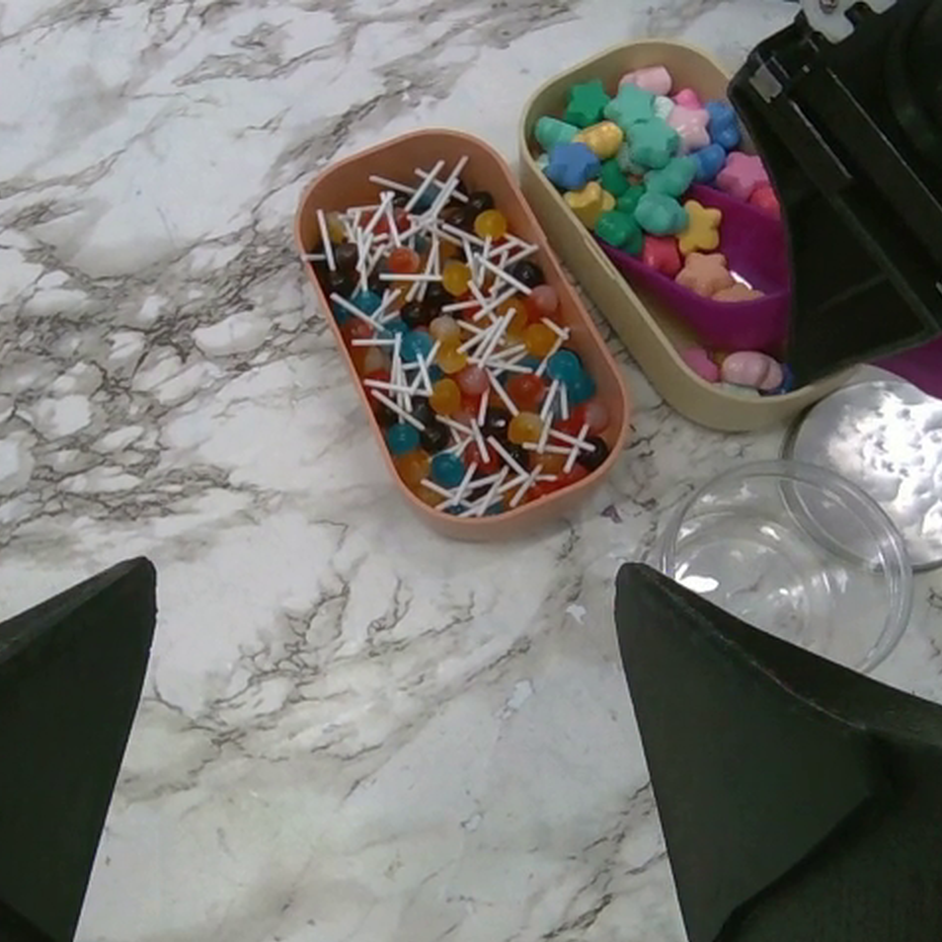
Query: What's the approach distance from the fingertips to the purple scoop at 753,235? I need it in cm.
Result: 21.8 cm
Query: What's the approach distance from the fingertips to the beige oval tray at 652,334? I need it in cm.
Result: 17.5 cm
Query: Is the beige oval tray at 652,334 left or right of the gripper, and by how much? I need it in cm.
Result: 10.5 cm right
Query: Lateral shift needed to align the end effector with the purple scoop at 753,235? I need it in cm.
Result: 15.3 cm right
